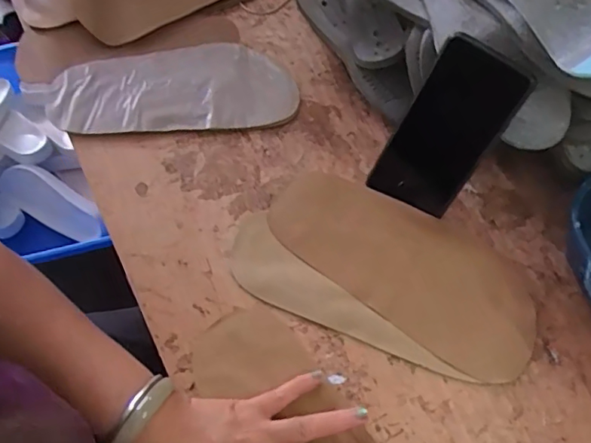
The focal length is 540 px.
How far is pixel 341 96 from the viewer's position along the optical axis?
57.5 cm

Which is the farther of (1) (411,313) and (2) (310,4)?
(2) (310,4)

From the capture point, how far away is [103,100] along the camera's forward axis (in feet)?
1.861

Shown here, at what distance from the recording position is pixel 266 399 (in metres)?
0.425

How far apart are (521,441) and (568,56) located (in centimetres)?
29.5

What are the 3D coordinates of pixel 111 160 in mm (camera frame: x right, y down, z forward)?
(-187, -62, 541)

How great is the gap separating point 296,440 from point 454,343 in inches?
6.32

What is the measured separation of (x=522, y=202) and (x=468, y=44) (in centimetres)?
17.9

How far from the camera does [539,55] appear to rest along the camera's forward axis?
1.310ft

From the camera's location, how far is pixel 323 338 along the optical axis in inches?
18.26

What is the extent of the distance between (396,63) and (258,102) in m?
0.146

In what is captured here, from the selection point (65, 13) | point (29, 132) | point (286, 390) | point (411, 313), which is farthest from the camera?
point (29, 132)

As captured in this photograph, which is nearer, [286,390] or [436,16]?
[286,390]

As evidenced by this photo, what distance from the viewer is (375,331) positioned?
0.465 m

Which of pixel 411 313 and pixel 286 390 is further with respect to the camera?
pixel 411 313

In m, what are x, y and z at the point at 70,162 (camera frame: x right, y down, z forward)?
(-0.463, -0.122, 1.093)

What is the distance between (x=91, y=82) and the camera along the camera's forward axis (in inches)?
22.70

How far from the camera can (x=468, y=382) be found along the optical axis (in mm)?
452

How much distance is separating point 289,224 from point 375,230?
7.9 centimetres

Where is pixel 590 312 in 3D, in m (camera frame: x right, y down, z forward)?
(0.260, 0.080, 0.482)

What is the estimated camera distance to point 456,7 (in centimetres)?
47.4

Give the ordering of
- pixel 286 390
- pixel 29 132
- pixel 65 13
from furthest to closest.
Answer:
pixel 29 132, pixel 65 13, pixel 286 390

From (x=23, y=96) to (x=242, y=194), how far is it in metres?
0.788
